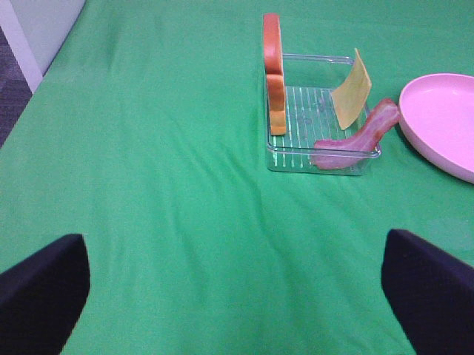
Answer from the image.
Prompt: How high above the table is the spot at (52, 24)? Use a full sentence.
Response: The spot at (52, 24) is 3.9 centimeters above the table.

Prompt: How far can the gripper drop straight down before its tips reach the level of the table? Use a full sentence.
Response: The tool tip's height over the table is 24.7 centimeters.

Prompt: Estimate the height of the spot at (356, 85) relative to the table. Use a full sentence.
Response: The spot at (356, 85) is 5.0 centimeters above the table.

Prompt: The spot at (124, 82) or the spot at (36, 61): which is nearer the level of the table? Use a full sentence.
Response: The one that's lower is the spot at (124, 82).

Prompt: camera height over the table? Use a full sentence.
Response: The camera is 36.0 centimeters above the table.

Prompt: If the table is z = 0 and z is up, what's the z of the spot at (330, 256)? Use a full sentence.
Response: The spot at (330, 256) is 0.0 centimeters above the table.

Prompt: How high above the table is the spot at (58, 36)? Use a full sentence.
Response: Relative to the table, the height of the spot at (58, 36) is 1.6 centimeters.

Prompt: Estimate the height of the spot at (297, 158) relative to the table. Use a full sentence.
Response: Relative to the table, the height of the spot at (297, 158) is 1.7 centimeters.

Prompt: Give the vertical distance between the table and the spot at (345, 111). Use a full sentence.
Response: Relative to the table, the height of the spot at (345, 111) is 1.7 centimeters.

